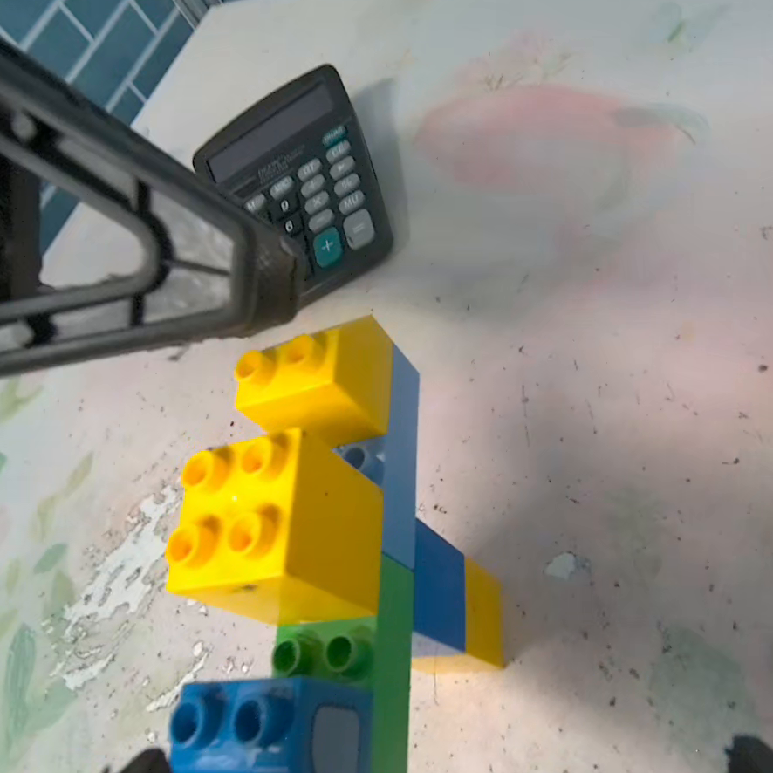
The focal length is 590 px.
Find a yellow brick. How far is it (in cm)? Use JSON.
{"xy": [271, 552], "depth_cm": 12.0}
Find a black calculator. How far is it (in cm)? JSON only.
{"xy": [289, 160], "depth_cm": 39.6}
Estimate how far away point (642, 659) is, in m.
0.21
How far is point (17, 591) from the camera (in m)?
0.37
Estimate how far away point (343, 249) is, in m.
0.35
